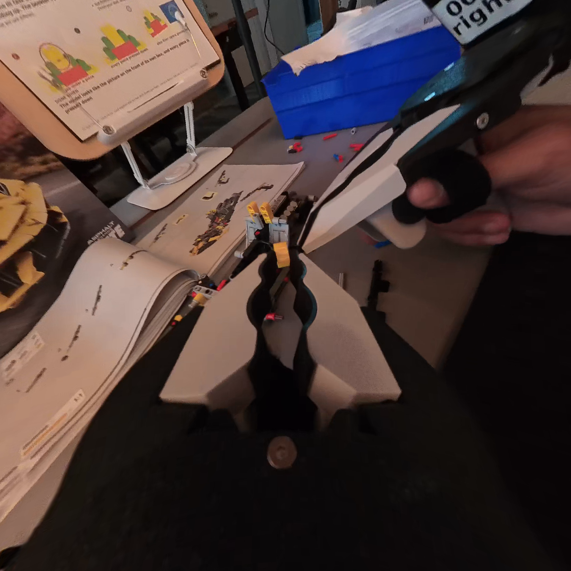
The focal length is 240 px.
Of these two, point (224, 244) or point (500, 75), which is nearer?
point (500, 75)

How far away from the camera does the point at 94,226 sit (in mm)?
362

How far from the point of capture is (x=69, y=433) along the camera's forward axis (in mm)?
217

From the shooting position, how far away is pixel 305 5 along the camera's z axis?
4.390 m

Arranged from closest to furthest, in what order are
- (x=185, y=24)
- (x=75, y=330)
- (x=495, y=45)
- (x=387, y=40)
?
(x=495, y=45) → (x=75, y=330) → (x=387, y=40) → (x=185, y=24)

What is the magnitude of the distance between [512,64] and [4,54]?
1.705ft

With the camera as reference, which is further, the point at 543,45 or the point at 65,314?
the point at 65,314

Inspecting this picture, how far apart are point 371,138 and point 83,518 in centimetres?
22.5

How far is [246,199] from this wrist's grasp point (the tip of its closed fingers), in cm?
26.3

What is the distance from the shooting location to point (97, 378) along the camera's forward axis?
24.4 cm

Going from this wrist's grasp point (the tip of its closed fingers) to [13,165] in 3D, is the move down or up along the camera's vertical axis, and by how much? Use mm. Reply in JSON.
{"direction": "up", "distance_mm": 128}

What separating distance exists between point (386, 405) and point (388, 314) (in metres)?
0.146

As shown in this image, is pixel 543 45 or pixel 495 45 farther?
pixel 495 45

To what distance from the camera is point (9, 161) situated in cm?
28.2

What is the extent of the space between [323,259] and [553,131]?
0.172m

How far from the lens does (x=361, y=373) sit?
0.070m

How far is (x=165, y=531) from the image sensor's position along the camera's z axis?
40 mm

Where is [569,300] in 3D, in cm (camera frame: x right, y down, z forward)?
(17.3, 0.9, 14.6)

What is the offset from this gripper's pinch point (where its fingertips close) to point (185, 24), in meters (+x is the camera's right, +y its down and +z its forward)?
(-0.163, -0.409, 0.236)

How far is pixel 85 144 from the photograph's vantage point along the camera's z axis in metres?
0.346

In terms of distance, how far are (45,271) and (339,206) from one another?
1.348ft

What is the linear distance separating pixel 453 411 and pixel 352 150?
40.5 cm

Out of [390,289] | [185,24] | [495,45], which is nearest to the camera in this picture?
[495,45]

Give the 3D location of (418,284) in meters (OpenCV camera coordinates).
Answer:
(0.114, -0.001, 0.205)

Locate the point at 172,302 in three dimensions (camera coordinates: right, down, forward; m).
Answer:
(-0.123, 0.019, 0.261)

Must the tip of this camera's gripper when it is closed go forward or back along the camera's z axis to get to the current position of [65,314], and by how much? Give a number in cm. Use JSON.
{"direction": "forward", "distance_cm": 15.9}

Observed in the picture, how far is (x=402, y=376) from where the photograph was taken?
0.069 meters
